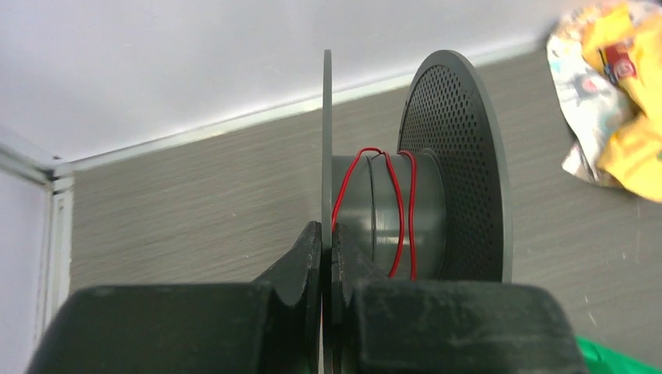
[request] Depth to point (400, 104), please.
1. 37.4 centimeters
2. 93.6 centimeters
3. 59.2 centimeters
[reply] 3.
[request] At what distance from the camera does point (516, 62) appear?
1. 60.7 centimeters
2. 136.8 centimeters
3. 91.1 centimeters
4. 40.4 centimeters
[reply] 1.
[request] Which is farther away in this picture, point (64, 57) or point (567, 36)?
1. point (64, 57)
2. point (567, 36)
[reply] 2.
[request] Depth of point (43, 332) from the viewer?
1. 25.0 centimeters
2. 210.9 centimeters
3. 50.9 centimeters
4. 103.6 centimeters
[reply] 3.
